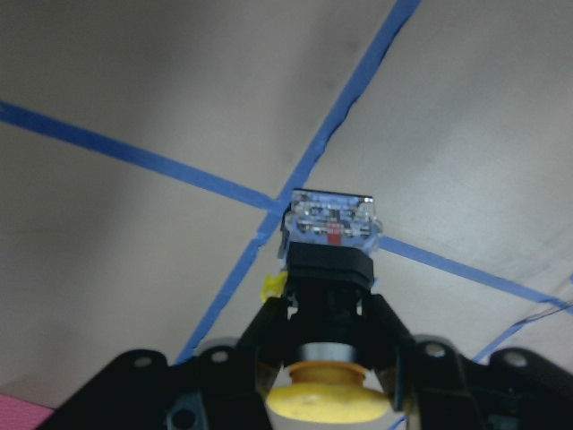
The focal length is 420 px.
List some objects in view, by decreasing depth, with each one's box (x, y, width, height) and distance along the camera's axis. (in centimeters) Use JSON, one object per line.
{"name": "small yellow object", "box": [261, 271, 27, 32], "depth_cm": 16.1}
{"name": "small yellow object", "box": [267, 362, 122, 62], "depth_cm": 12.3}

